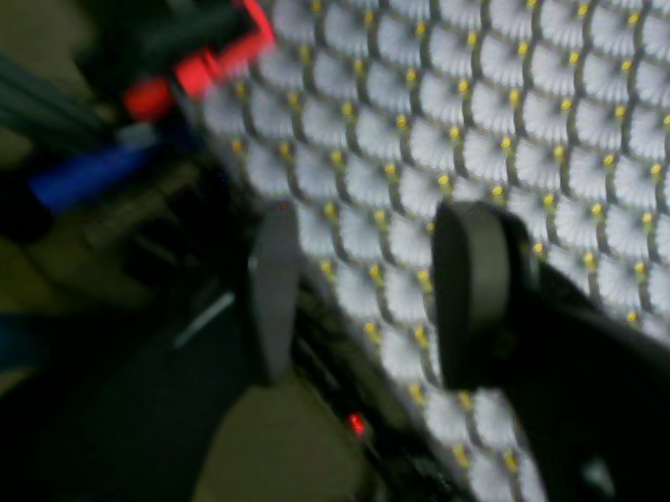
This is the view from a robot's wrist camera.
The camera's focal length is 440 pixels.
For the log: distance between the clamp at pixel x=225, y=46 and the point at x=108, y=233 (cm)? about 89.9 centimeters
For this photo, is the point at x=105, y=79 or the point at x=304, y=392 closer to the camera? the point at x=105, y=79
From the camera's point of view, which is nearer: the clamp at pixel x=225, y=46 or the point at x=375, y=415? the clamp at pixel x=225, y=46
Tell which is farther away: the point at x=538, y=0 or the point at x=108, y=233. the point at x=108, y=233
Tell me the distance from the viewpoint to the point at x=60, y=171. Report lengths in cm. about 28.4 centimeters
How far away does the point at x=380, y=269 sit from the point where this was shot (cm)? about 23.6 centimeters
